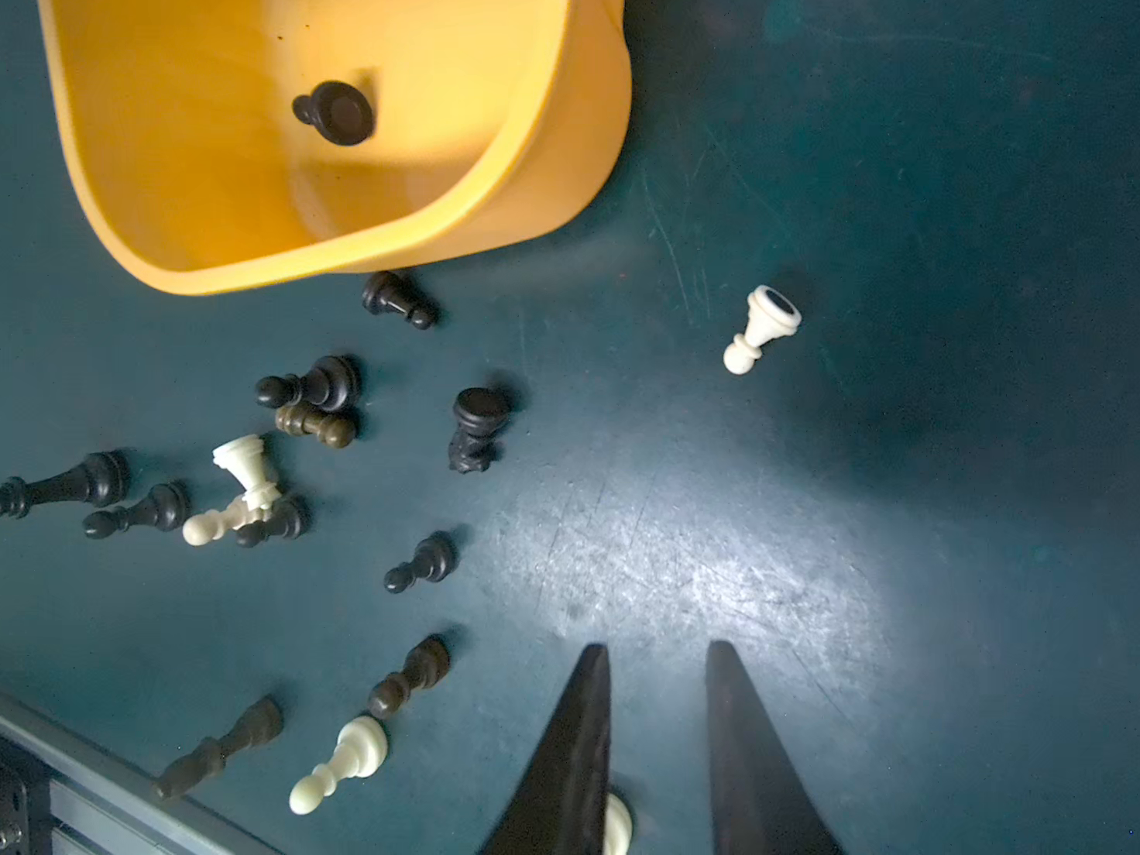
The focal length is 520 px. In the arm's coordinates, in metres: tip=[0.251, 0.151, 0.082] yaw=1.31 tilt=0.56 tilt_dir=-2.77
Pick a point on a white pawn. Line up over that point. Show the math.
White pawn: pixel (774, 314)
Spot straight below the gripper: (723, 549)
Error right in the picture ≈ 0.017 m
Error up in the picture ≈ 0.068 m
Picture right, in the arm's axes = (cos(yaw), sin(yaw)) = (cos(1.31), sin(1.31)) = (0.258, 0.966)
Picture up, in the arm's axes = (-sin(yaw), cos(yaw)) = (-0.966, 0.258)
Move = error right · picture right + error up · picture up = 0.017 · (0.258, 0.966) + 0.068 · (-0.966, 0.258) = (-0.061, 0.034) m
Goal = tip + move = (0.251, 0.151) + (-0.061, 0.034) = (0.190, 0.185) m
Length of the move = √((-0.061)² + 0.034²) = 0.070 m
Lined up to begin with (within 0.02 m)? 0.070 ≥ 0.02, so no
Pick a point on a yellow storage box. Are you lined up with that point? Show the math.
Yellow storage box: pixel (200, 24)
Spot straight below the gripper: (723, 549)
Error right in the picture ≈ -0.171 m
Error up in the picture ≈ 0.162 m
Picture right, in the arm's axes = (cos(yaw), sin(yaw)) = (cos(1.31), sin(1.31)) = (0.258, 0.966)
Picture up, in the arm's axes = (-sin(yaw), cos(yaw)) = (-0.966, 0.258)
Move = error right · picture right + error up · picture up = -0.171 · (0.258, 0.966) + 0.162 · (-0.966, 0.258) = (-0.201, -0.123) m
Goal = tip + move = (0.251, 0.151) + (-0.201, -0.123) = (0.050, 0.028) m
Length of the move = √((-0.201)² + (-0.123)²) = 0.236 m
Lined up (within 0.02 m)? 0.236 ≥ 0.02, so no
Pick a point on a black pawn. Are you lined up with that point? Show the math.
Black pawn: pixel (330, 385)
Spot straight below the gripper: (723, 549)
Error right in the picture ≈ -0.149 m
Error up in the picture ≈ 0.048 m
Picture right, in the arm's axes = (cos(yaw), sin(yaw)) = (cos(1.31), sin(1.31)) = (0.258, 0.966)
Picture up, in the arm's axes = (-sin(yaw), cos(yaw)) = (-0.966, 0.258)
Move = error right · picture right + error up · picture up = -0.149 · (0.258, 0.966) + 0.048 · (-0.966, 0.258) = (-0.085, -0.132) m
Goal = tip + move = (0.251, 0.151) + (-0.085, -0.132) = (0.166, 0.019) m
Length of the move = √((-0.085)² + (-0.132)²) = 0.157 m
Lined up (within 0.02 m)? 0.157 ≥ 0.02, so no
